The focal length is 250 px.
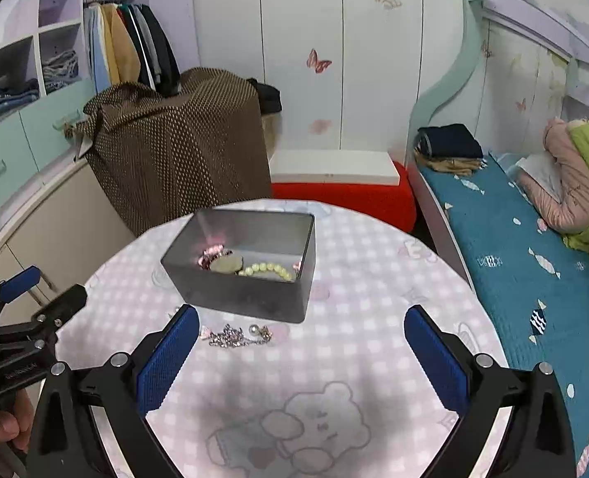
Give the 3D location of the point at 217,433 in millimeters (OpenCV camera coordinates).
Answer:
(-67, 166, 163)

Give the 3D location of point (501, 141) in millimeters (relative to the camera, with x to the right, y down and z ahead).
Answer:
(1230, -583, 1060)

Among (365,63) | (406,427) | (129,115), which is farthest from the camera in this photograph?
(365,63)

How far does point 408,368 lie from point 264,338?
5.55 inches

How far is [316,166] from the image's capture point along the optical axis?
3.877 feet

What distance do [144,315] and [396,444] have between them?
0.971 feet

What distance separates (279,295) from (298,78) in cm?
123.0

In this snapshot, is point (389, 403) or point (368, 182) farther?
point (368, 182)

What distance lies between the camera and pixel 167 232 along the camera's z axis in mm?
375

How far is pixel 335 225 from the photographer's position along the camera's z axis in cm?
35.5

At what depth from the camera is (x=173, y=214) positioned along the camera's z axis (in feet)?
2.531

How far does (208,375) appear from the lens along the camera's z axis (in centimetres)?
20.7

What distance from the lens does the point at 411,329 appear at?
98mm

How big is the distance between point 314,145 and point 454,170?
75.3cm

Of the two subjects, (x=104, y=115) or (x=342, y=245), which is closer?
(x=342, y=245)

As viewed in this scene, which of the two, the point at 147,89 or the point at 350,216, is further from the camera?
the point at 147,89

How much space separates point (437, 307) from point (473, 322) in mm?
49

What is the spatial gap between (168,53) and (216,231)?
119.2 cm

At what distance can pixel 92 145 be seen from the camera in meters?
0.633

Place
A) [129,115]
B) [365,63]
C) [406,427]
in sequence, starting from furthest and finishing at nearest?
1. [365,63]
2. [129,115]
3. [406,427]

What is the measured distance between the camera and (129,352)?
0.722ft

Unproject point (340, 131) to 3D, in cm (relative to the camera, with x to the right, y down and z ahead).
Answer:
(24.2, -57.5, 126.5)

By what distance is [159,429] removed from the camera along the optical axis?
160mm
